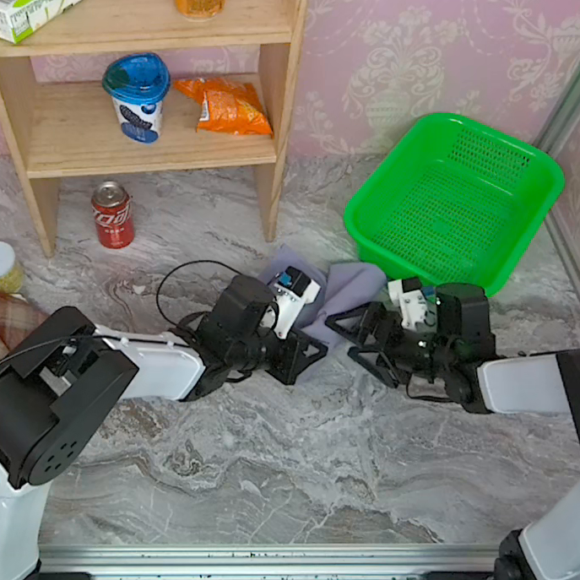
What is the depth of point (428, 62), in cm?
109.3
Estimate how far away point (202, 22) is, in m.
0.785
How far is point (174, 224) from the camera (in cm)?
112.6
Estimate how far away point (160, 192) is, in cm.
118.1
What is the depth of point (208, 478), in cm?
85.2
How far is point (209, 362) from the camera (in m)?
0.711
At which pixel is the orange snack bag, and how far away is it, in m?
(231, 105), 0.924 m
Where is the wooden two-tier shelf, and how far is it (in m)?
(122, 83), 0.891 m
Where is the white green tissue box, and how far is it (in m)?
(17, 9), 0.731 m
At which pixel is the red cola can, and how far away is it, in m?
(111, 197), 1.024 m
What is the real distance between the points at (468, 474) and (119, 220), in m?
0.633
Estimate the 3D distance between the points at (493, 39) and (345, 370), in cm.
60.6
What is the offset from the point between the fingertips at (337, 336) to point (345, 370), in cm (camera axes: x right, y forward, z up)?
1.5, 1.0, -5.3
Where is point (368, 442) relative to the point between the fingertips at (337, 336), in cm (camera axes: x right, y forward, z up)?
3.1, -5.9, -13.8
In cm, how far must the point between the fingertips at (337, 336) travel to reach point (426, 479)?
22.4
